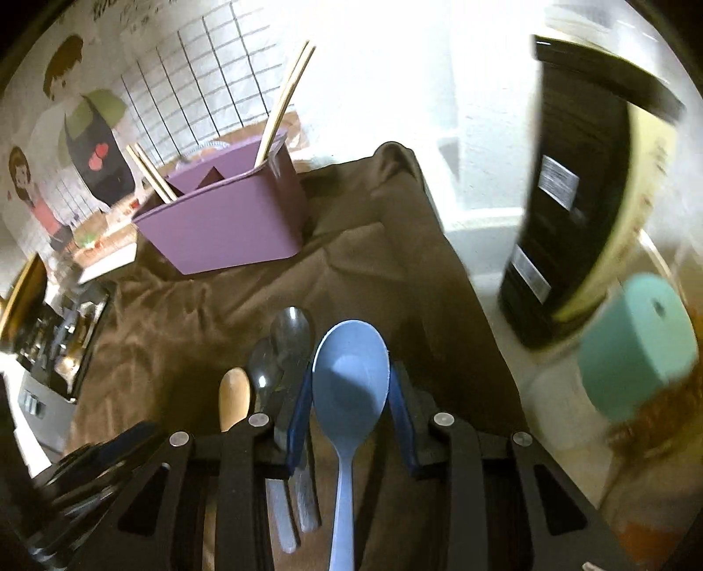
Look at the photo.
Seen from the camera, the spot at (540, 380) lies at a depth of 12.5 cm.
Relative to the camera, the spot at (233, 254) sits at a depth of 26.4 cm.
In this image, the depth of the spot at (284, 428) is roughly 7.3 cm.
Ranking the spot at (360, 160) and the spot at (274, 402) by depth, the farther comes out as the spot at (360, 160).
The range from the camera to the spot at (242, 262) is 27.4 cm.
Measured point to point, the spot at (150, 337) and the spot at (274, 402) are 25.7 cm apart.
